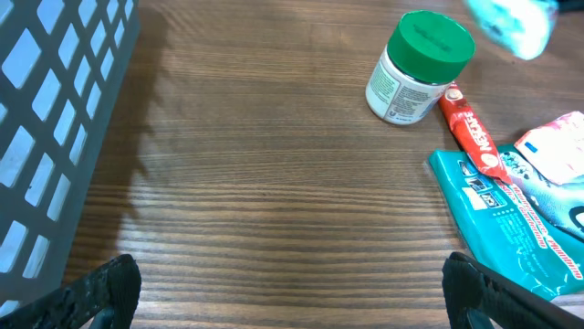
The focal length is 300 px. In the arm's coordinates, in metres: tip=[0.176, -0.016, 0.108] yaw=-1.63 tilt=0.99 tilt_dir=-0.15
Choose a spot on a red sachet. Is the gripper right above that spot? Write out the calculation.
Red sachet: pixel (467, 128)
Where the gripper would land: (268, 304)
Offset right in the image: about 0.185 m
Offset up in the image: about 0.156 m
Image right, in the arm's axes = (cos(yaw), sin(yaw)) = (cos(-1.63), sin(-1.63)) = (-0.059, -0.998)
Image up, in the arm's axes = (-sin(yaw), cos(yaw)) = (0.998, -0.059)
Move = offset right * image right + offset up * image up = 0.185 * (-0.059, -0.998) + 0.156 * (0.998, -0.059) = (0.145, -0.194) m
Goal = tip + move = (0.176, -0.016) + (0.145, -0.194) = (0.321, -0.210) m
Length of the move = sqrt(0.145^2 + (-0.194)^2) = 0.242 m
Lined up (within 0.02 m)? 0.242 >= 0.02, so no
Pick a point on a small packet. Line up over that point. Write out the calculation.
Small packet: pixel (550, 145)
Where the gripper would land: (268, 304)
Offset right in the image: about 0.252 m
Offset up in the image: about 0.133 m
Image right, in the arm's axes = (cos(yaw), sin(yaw)) = (cos(-1.63), sin(-1.63)) = (-0.059, -0.998)
Image up, in the arm's axes = (-sin(yaw), cos(yaw)) = (0.998, -0.059)
Move = offset right * image right + offset up * image up = 0.252 * (-0.059, -0.998) + 0.133 * (0.998, -0.059) = (0.118, -0.259) m
Goal = tip + move = (0.176, -0.016) + (0.118, -0.259) = (0.294, -0.275) m
Length of the move = sqrt(0.118^2 + (-0.259)^2) = 0.285 m
Lined up before the move (within 0.02 m)? 0.285 >= 0.02, so no
